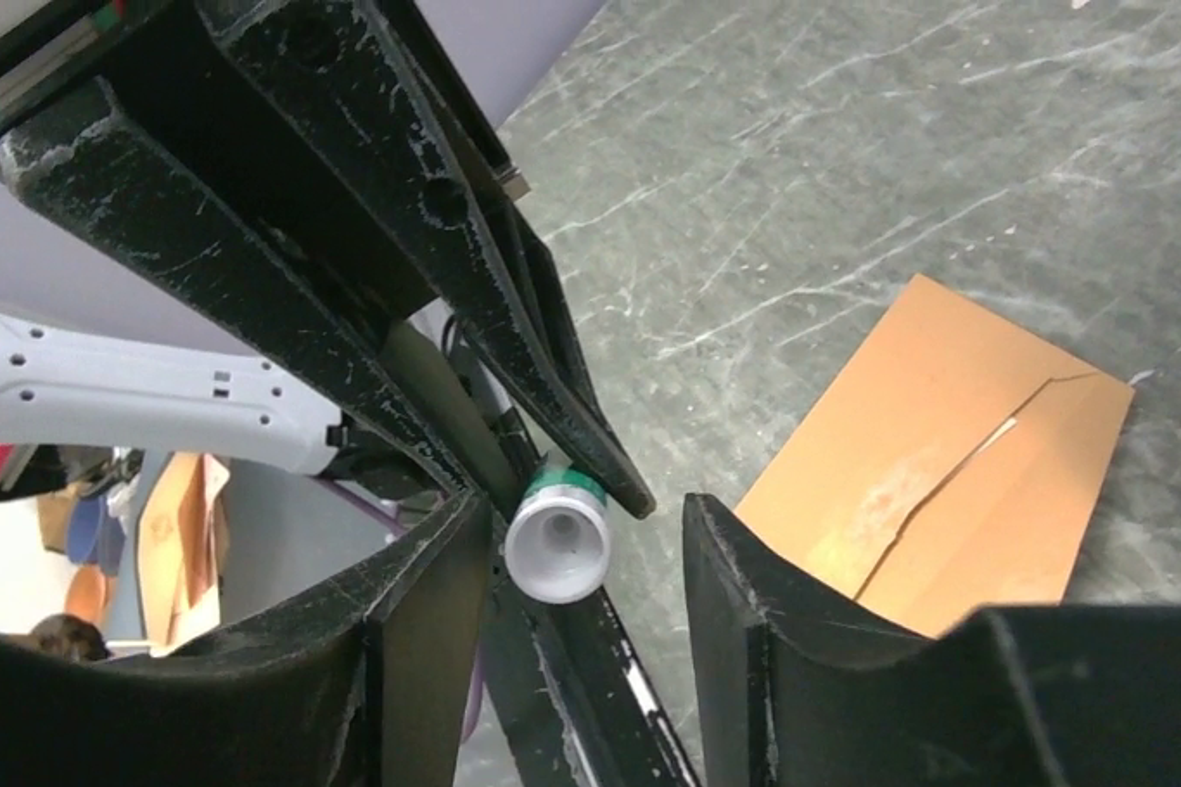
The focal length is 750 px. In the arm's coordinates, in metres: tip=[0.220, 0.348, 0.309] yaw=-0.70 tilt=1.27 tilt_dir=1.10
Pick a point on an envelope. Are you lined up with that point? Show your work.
Envelope: pixel (943, 467)
Spot straight below the gripper: (588, 505)
Gap right in the picture ≈ 0.004 m
Gap up in the picture ≈ 0.066 m
Picture right, in the arm's axes = (cos(yaw), sin(yaw)) = (cos(-0.70), sin(-0.70)) = (0.765, -0.644)
Picture up, in the arm's axes = (-sin(yaw), cos(yaw)) = (0.644, 0.765)
Move = gap right × picture right + gap up × picture up = 0.004 × (0.765, -0.644) + 0.066 × (0.644, 0.765) = (0.046, 0.048) m
Target = tip + move = (0.220, 0.348) + (0.046, 0.048) = (0.266, 0.396) m
Length of the move = √(0.046² + 0.048²) = 0.066 m
Lined up (within 0.02 m)? 0.066 ≥ 0.02, so no
